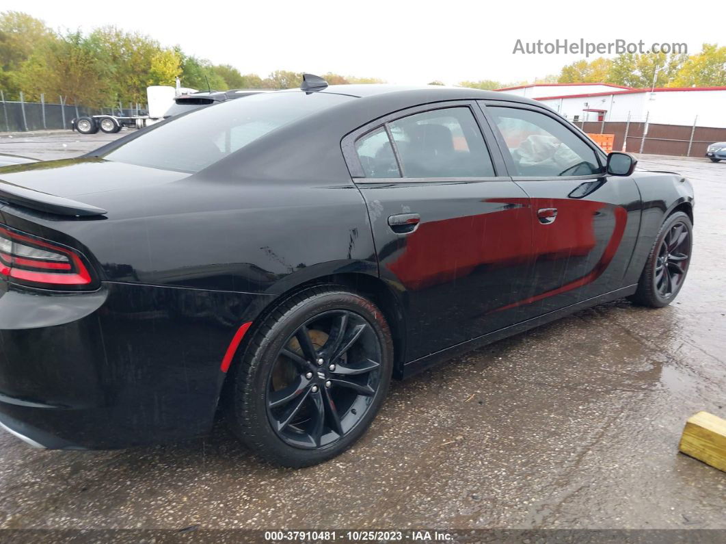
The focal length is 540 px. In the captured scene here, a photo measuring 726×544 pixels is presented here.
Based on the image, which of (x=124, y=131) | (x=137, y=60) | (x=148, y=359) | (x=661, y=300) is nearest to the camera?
(x=148, y=359)

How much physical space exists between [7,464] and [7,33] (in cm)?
7662

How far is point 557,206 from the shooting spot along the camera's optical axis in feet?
9.50

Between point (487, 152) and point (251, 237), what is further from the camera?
point (487, 152)

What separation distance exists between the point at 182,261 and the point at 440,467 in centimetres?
131

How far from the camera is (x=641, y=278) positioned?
383 centimetres

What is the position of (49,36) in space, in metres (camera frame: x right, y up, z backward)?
(-36.06, 27.05, -61.56)

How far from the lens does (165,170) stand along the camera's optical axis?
7.02 feet

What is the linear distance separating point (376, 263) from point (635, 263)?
2.31m

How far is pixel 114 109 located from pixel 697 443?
52707 millimetres

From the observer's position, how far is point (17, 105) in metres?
31.2

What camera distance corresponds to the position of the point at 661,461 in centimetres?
225

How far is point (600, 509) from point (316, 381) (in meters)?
1.15

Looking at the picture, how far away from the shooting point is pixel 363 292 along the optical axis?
2.29 metres

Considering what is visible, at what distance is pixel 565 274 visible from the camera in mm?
3070

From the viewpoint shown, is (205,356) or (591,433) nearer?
(205,356)

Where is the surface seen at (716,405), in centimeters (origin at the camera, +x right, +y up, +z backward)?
(178, -67, -270)

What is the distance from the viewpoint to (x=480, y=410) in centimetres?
263

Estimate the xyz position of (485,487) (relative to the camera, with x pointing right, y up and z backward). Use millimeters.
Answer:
(475, -834, -2072)

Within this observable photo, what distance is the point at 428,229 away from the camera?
2.31 m

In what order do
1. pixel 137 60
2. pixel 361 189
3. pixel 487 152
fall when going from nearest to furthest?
pixel 361 189 → pixel 487 152 → pixel 137 60

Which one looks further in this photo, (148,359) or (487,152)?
(487,152)

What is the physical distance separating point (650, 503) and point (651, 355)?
1.49 metres
